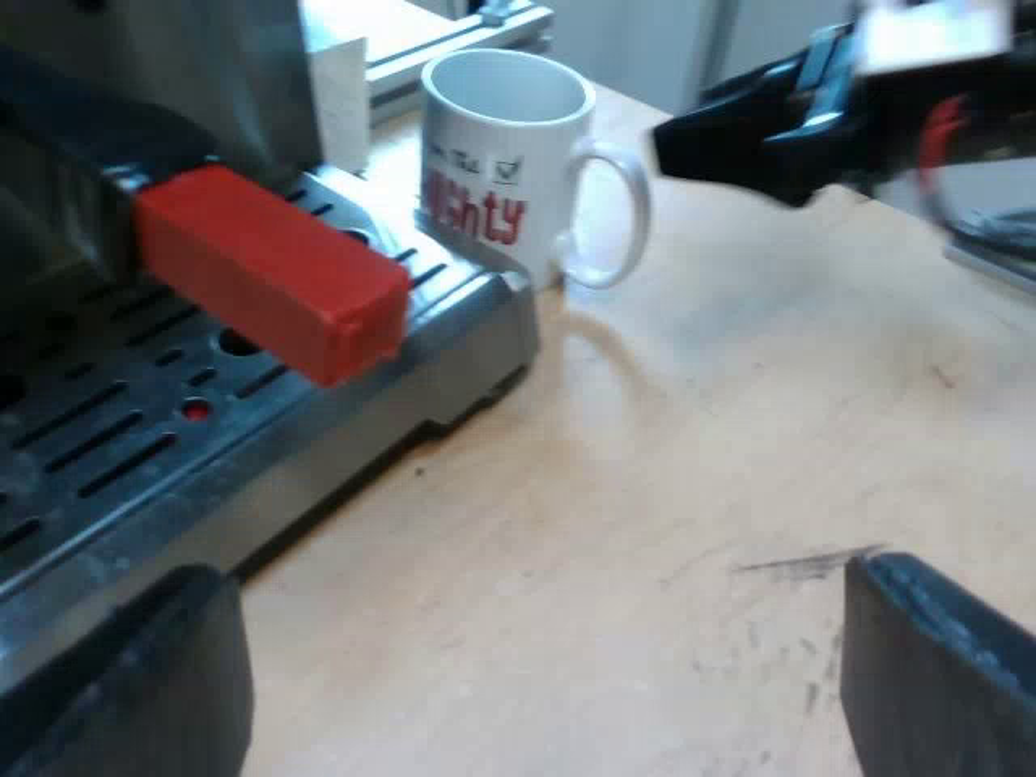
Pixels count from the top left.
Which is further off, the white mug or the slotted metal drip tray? Given the white mug and the slotted metal drip tray, the farther one from the lens is the white mug.
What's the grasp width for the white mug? A gripper closing on the white mug needs an opening of about 0.104 meters.
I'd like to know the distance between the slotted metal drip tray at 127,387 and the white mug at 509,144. Between the slotted metal drip tray at 127,387 and the white mug at 509,144, the distance is 0.197 meters.
